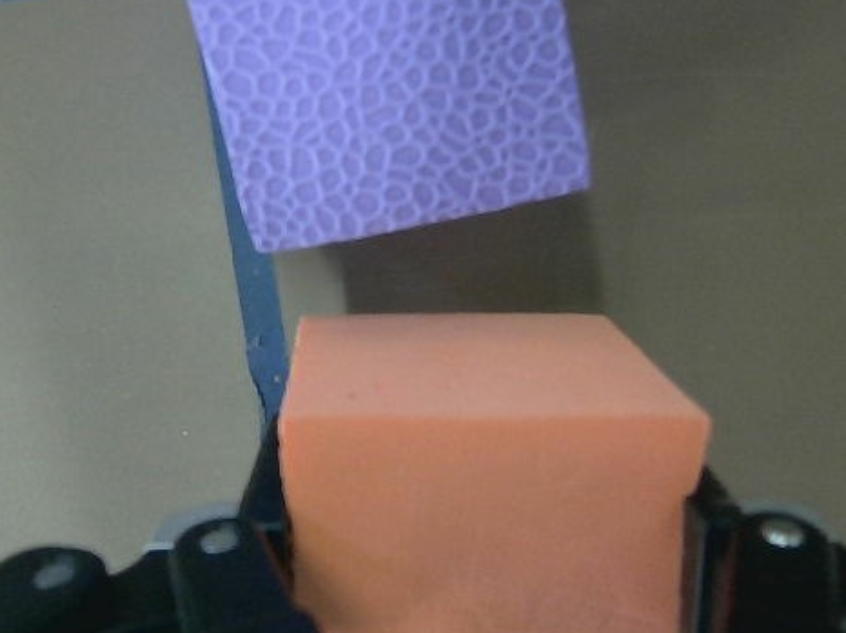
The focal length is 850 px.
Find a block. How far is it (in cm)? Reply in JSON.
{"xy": [491, 468], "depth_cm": 11.7}
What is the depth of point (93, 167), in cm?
20.4
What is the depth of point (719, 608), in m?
0.086
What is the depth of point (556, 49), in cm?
13.6
